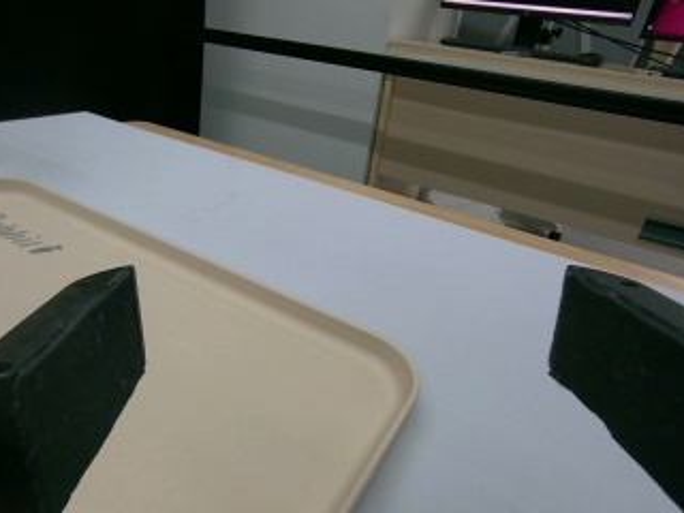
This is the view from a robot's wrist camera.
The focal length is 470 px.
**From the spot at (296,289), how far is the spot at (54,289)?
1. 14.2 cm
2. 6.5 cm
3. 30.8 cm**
1

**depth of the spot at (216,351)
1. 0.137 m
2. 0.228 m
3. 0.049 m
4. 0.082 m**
2

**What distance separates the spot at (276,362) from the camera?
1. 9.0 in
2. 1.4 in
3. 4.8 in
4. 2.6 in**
1

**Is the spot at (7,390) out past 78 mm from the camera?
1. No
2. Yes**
1

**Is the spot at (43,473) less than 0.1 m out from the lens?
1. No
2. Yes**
2

